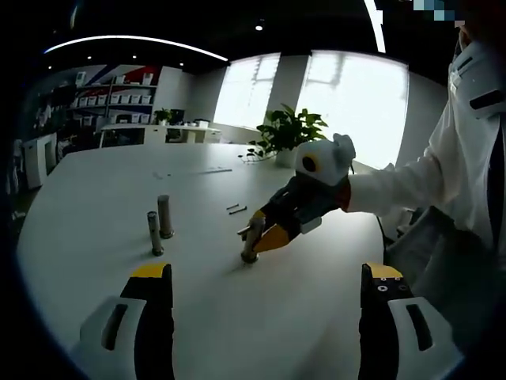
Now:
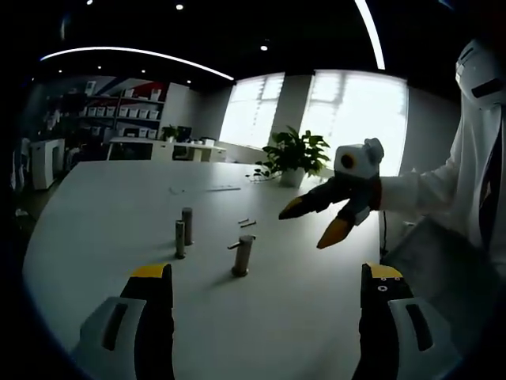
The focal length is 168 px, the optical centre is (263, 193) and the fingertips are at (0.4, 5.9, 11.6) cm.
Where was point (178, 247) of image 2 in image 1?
[153, 242]
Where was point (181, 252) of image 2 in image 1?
[158, 247]
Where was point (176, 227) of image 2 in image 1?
[148, 220]
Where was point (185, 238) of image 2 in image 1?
[161, 231]
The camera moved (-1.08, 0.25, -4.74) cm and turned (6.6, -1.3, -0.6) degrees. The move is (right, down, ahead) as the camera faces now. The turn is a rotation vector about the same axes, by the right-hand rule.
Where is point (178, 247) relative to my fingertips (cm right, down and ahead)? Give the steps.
Same point in image 1: (153, 242)
Lens distortion: too large to triangulate
Depth ≈ 22.2 cm
Right of the camera ≈ -13.0 cm
Down from the camera ≈ 8.2 cm
Offset = (right, down, depth) − fingertips = (-13.0, 8.2, 22.2) − (0.4, 5.9, 11.6) = (-13.4, 2.3, 10.6) cm
Is that point where the fingertips would close? no
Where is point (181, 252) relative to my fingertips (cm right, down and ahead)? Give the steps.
Same point in image 1: (158, 247)
Lens distortion: too large to triangulate
Depth ≈ 22.6 cm
Right of the camera ≈ -12.8 cm
Down from the camera ≈ 9.1 cm
Offset = (right, down, depth) − fingertips = (-12.8, 9.1, 22.6) − (0.4, 5.9, 11.6) = (-13.2, 3.2, 11.0) cm
Is that point where the fingertips would close? no
